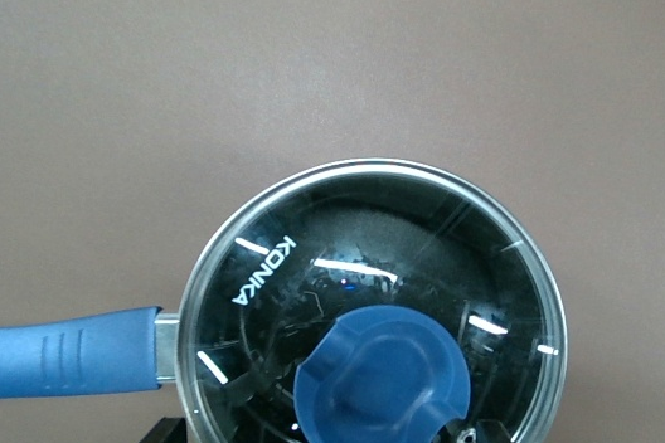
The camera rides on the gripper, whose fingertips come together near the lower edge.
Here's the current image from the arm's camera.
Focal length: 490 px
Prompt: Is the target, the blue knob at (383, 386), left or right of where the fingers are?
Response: right

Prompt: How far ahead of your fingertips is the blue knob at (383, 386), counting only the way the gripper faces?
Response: 1.0 centimeters

